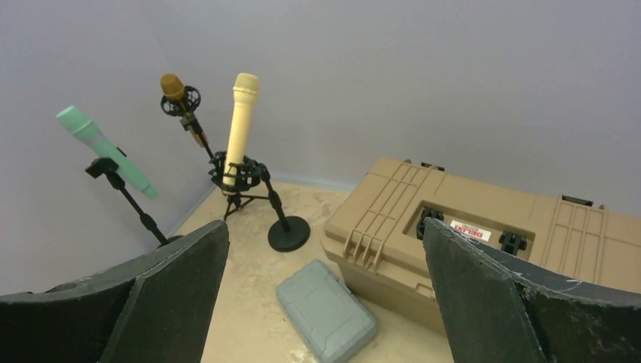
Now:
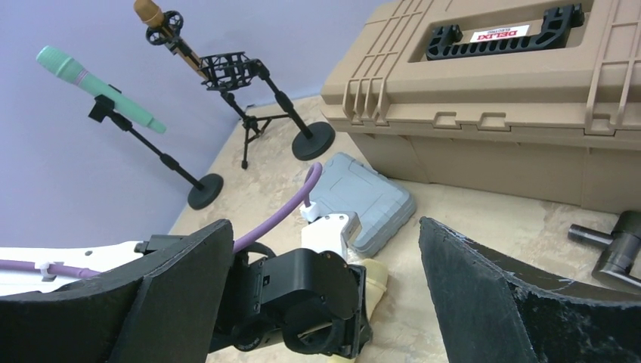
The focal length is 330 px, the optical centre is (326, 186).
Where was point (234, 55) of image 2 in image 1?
[249, 159]
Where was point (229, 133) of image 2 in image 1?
[205, 192]
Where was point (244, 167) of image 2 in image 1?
hidden
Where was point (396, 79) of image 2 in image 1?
[392, 246]
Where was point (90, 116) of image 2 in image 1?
[87, 170]
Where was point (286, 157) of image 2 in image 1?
[262, 242]
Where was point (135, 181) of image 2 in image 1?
[103, 230]
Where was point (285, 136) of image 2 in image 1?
[263, 218]
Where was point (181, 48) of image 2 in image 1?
[194, 126]
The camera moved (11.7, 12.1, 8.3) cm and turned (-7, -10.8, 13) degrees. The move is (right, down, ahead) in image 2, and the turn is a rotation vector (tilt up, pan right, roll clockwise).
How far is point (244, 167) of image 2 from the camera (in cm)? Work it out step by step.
In image 1: hidden, so can't triangulate
Depth by eye: about 83.7 cm
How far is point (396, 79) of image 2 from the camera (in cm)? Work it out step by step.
In image 1: (392, 246)
Lens distortion: small
Corrected for the turn = (392, 246) rotated by (7, 10.8, -13) degrees = (466, 183)
Disparity in y = 183 - 79 = 104 px
Pixels from centre = 183 - 186 = -3 px
Depth = (focal length * move down - pixels from centre * move ahead) / disparity = (330 * 12.1 - (-3) * 8.3) / 104 = (3993 - (-24.9)) / 104 = 4017.9 / 104 = 38.6 cm
